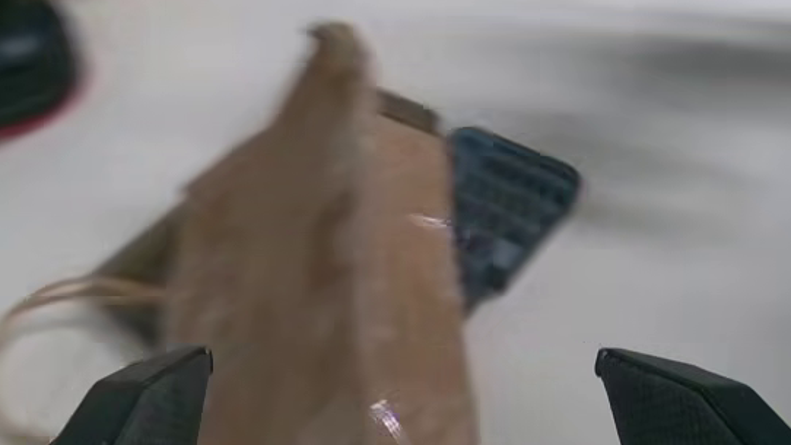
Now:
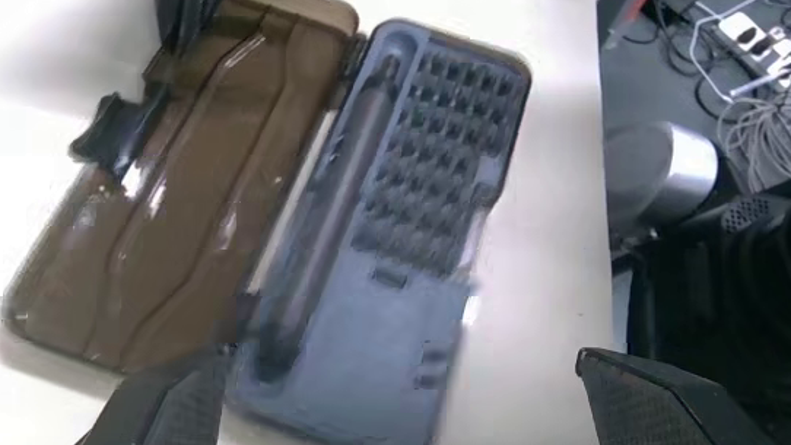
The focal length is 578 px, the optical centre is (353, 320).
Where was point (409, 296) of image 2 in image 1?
out of view
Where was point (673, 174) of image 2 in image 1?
out of view
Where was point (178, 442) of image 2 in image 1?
on the gripper
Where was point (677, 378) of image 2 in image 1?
on the gripper
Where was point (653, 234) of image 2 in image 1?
out of view
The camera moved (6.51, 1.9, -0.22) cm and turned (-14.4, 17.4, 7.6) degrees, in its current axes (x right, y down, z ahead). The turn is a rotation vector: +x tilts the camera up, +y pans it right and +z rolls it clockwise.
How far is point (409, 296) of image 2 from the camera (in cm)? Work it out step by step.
Same point in image 1: out of view, so can't triangulate
Estimated depth ≈ 23.2 cm
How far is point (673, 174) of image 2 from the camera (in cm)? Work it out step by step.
Same point in image 1: out of view, so can't triangulate
Estimated depth ≈ 41.0 cm
